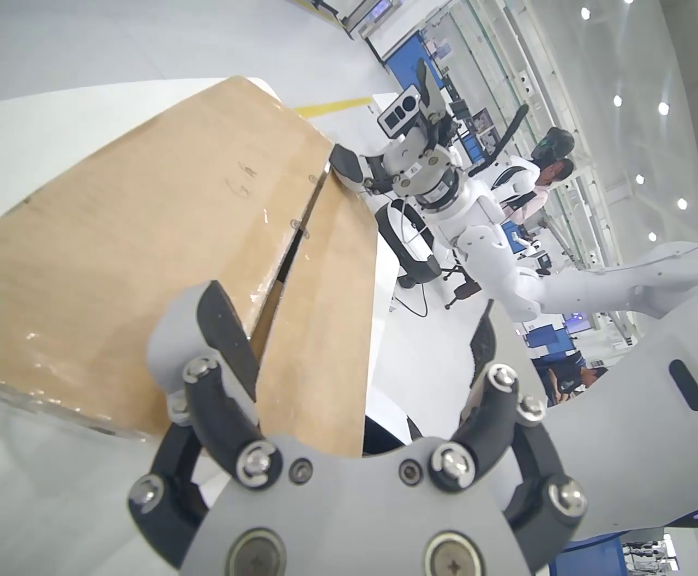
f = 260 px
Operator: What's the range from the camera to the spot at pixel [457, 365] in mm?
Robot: Roughly 2565 mm.
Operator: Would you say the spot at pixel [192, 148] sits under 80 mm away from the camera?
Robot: No.
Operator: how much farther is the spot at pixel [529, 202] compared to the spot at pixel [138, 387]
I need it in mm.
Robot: Roughly 1721 mm.
